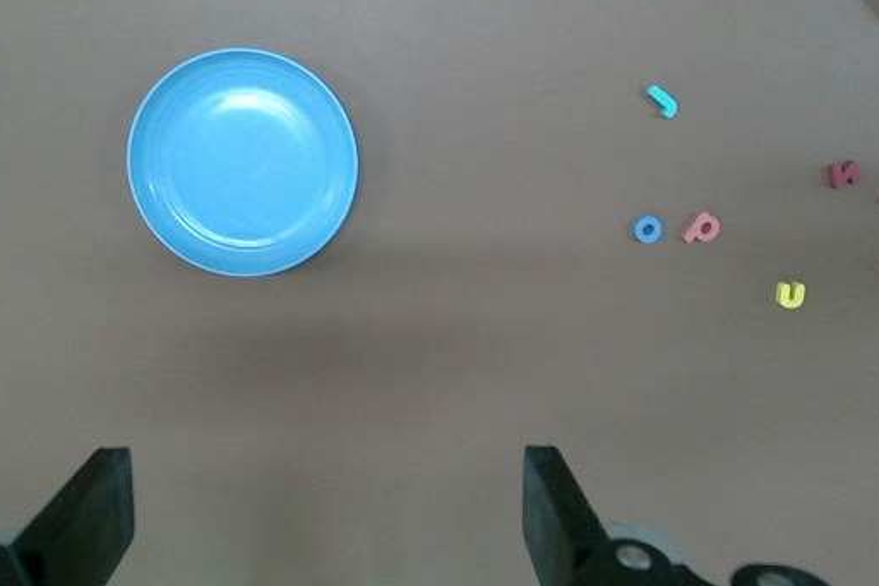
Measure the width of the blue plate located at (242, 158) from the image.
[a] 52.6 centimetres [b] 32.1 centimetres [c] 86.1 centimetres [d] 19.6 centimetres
[d]

